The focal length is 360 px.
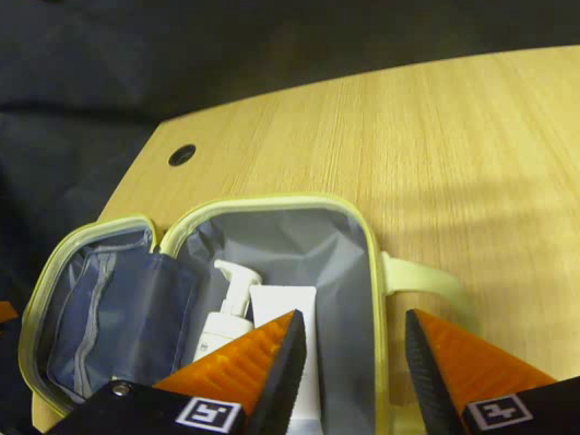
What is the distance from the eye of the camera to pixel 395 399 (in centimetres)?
20.6

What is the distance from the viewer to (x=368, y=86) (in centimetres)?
47.0

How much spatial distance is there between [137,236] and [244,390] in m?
0.324

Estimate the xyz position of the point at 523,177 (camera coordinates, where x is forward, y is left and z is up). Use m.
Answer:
(0.296, -0.234, 0.039)

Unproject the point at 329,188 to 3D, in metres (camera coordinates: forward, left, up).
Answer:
(0.390, -0.044, 0.036)

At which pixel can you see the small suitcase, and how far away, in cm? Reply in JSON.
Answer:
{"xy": [273, 202], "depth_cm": 31.4}

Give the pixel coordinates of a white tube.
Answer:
[284,301]

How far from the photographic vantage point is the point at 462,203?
311mm

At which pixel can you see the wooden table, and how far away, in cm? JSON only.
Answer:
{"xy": [573, 200], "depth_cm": 25.7}

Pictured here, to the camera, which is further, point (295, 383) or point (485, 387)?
point (295, 383)

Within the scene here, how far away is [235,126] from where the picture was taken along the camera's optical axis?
533 millimetres

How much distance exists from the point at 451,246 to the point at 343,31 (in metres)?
0.331

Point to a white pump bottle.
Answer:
(223,314)

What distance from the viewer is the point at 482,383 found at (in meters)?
0.083

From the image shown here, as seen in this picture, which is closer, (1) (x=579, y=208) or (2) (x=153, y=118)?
(1) (x=579, y=208)

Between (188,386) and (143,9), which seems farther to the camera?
(143,9)

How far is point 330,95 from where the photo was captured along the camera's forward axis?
490mm

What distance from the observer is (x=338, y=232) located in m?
0.302

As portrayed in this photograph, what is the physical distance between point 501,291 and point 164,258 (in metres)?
0.300

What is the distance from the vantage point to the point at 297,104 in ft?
1.660

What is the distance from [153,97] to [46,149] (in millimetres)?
311
